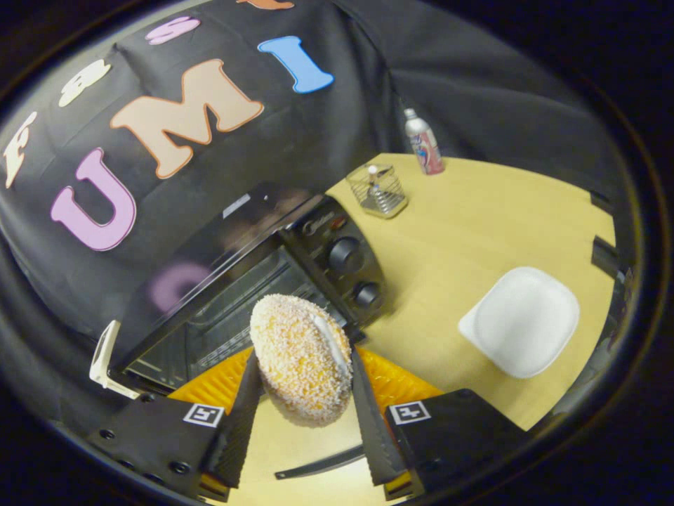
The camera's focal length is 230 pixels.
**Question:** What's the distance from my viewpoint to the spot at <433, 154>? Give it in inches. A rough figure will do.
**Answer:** 19 inches from the camera.

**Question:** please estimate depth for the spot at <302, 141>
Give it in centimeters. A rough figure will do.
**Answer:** That's 62 centimeters.

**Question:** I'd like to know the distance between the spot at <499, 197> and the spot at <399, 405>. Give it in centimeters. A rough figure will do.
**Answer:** Roughly 48 centimeters in a straight line.

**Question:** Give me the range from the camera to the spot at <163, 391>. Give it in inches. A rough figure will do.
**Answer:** About 6 inches from the camera.

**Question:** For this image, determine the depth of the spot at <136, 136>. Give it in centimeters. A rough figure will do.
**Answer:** That's 35 centimeters.

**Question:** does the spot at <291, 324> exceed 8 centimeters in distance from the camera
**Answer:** yes

